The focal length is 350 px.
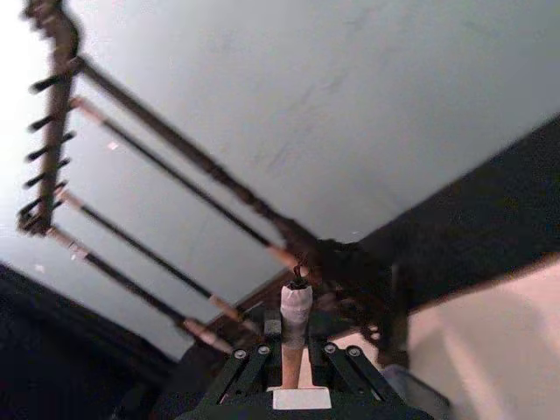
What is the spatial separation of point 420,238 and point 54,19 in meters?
0.358

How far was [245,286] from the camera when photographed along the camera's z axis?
2.172 ft

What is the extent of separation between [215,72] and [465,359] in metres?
0.357

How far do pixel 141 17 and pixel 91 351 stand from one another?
36.87 inches

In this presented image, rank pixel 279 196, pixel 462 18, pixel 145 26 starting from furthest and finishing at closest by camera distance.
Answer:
pixel 279 196 > pixel 145 26 > pixel 462 18

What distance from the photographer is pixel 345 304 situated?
26.5cm

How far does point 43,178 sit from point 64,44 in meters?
0.156

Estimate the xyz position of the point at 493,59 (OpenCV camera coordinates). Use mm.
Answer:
(186, -130, 295)

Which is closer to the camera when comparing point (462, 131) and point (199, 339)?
point (462, 131)

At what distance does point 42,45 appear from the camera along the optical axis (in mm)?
443

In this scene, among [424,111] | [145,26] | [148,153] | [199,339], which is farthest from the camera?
[199,339]

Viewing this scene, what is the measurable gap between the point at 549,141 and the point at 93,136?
0.561m

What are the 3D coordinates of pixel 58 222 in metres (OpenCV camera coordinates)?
(-0.469, 0.026, 0.730)

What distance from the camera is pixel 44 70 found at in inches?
18.49

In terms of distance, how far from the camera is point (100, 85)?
0.787 ft

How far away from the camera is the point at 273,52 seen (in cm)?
35.1

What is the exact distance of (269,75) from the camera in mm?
368

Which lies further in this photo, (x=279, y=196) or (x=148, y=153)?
(x=279, y=196)

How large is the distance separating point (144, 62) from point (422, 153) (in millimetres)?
335

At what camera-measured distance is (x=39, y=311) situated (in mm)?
948

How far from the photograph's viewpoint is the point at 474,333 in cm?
23.1

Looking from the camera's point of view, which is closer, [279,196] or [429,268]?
[429,268]

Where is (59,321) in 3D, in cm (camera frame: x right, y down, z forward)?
(-61.1, 31.1, 95.5)
